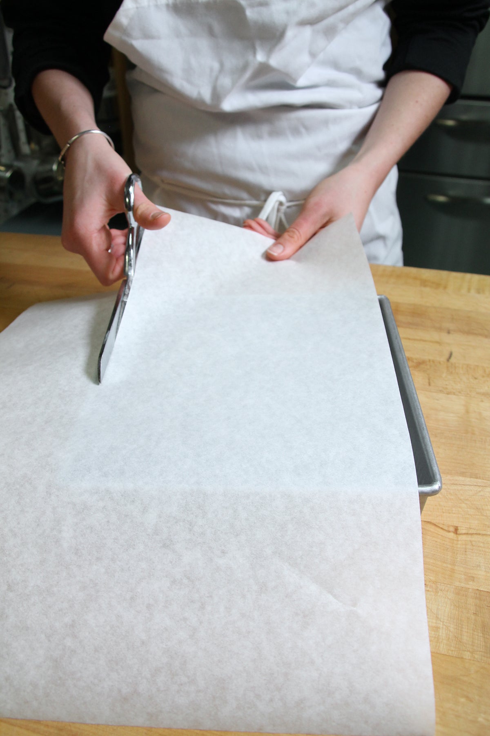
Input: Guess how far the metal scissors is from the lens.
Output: About 66.3 cm.
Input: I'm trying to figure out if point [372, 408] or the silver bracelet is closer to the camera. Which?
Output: Point [372, 408].
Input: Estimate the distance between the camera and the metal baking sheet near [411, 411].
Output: About 61.7 cm.
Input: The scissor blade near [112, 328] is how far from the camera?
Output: About 61.7 cm.
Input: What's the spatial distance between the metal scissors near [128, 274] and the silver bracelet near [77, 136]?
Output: About 21.3 cm.
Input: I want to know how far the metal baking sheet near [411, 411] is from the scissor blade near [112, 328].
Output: About 25.6 cm.
